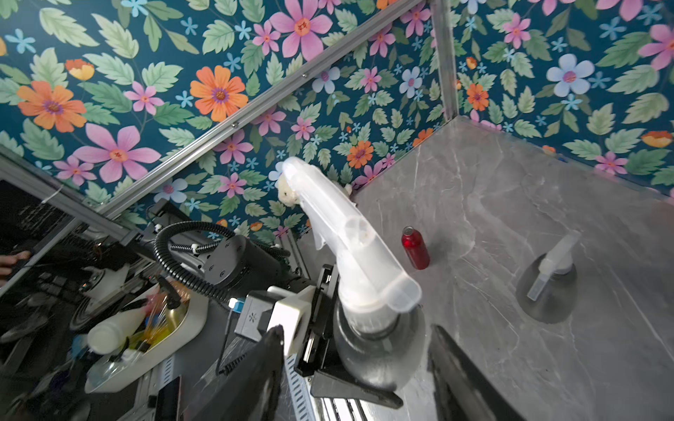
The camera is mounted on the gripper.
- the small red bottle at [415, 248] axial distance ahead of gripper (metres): 0.364
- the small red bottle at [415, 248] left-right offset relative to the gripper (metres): 0.144 to the right
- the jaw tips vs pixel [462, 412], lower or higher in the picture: higher
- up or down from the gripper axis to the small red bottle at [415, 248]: down
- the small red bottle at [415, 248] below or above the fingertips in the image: above
